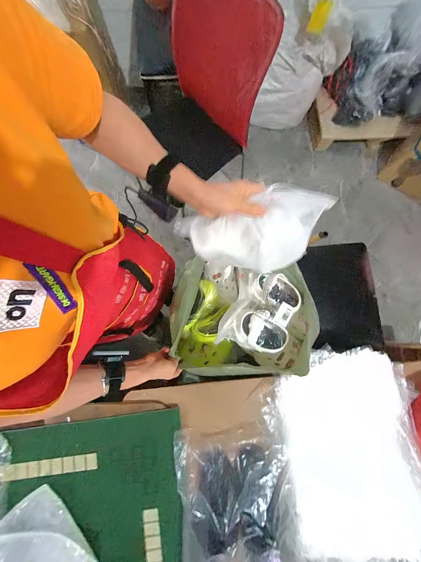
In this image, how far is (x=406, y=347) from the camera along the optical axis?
108.7 centimetres

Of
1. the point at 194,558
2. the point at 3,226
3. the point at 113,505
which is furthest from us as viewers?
the point at 113,505

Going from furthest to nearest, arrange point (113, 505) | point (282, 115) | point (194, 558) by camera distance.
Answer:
point (282, 115) > point (113, 505) > point (194, 558)

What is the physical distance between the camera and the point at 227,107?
3.235ft

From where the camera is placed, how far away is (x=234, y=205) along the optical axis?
1.103ft

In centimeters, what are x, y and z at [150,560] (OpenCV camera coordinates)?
(-15.8, 73.2, 53.5)

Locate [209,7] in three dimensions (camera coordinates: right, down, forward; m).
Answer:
(-0.005, -0.921, 0.686)

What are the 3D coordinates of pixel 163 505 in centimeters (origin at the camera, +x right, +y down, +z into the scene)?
(-12.7, 60.9, 55.2)

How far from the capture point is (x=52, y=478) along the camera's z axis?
1.827ft

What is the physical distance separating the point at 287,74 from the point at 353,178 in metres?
0.807

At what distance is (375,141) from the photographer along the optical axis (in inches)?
54.84

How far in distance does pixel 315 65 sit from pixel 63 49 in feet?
5.191

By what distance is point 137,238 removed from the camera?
498 mm

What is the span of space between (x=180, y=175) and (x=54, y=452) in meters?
0.790

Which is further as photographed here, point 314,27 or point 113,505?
point 314,27

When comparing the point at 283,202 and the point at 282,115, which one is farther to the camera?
the point at 282,115

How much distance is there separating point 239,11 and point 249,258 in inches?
32.92

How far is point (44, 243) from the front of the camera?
6.39 inches

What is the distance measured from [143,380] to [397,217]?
184.4 cm

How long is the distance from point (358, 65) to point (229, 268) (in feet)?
5.084

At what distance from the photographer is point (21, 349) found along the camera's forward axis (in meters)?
0.176

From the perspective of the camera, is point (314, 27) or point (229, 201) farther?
point (314, 27)

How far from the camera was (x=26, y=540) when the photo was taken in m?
0.526
